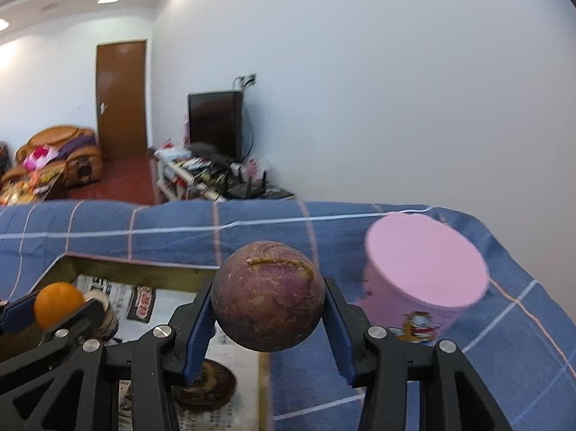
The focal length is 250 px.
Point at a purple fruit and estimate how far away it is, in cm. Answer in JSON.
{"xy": [267, 296], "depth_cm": 8.1}
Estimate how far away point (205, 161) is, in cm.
172.5
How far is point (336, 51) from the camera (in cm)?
87.9
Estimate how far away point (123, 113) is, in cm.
334.7
